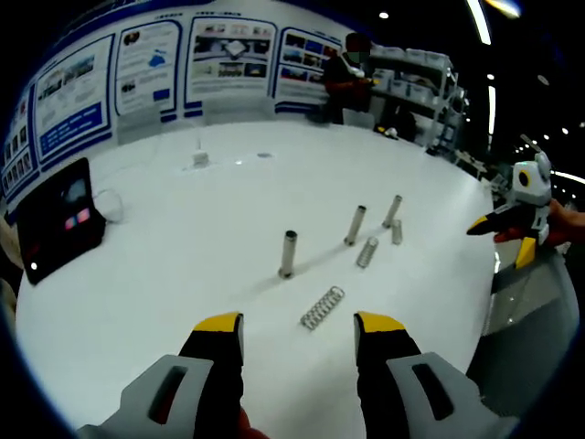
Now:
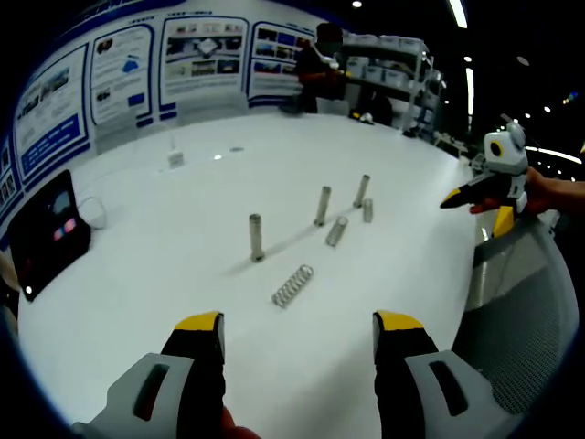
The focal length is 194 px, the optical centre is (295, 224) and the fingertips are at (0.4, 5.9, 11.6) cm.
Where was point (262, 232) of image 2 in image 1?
[296, 249]
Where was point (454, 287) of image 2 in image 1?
[473, 315]
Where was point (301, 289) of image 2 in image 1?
[331, 311]
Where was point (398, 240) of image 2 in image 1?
[424, 264]
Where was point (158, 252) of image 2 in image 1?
[178, 257]
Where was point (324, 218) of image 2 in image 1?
[355, 237]
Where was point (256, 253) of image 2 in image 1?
[285, 270]
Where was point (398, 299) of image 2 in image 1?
[420, 324]
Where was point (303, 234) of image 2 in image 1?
[332, 252]
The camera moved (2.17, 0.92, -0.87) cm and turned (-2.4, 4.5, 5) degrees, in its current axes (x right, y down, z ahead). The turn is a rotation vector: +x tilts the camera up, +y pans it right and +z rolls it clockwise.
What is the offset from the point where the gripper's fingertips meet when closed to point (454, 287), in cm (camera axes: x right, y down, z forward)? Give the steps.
Match in image 1: (473, 315)
Lens distortion: too large to triangulate
Estimated depth ≈ 19.4 cm
Right of the camera ≈ 22.4 cm
Down from the camera ≈ 8.9 cm
From the fingertips = (right, down, depth) − fingertips = (22.4, 8.9, 19.4) − (0.4, 5.9, 11.6) = (22.0, 3.0, 7.8) cm
Would closing now pinch that exact spot? no
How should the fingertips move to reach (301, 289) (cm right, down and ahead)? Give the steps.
Match in image 1: (331, 311)
Lens distortion: too large to triangulate
Estimated depth ≈ 18.9 cm
Right of the camera ≈ 0.6 cm
Down from the camera ≈ 6.6 cm
From the fingertips = (right, down, depth) − fingertips = (0.6, 6.6, 18.9) − (0.4, 5.9, 11.6) = (0.2, 0.7, 7.3) cm
Would closing now pinch that exact spot? no
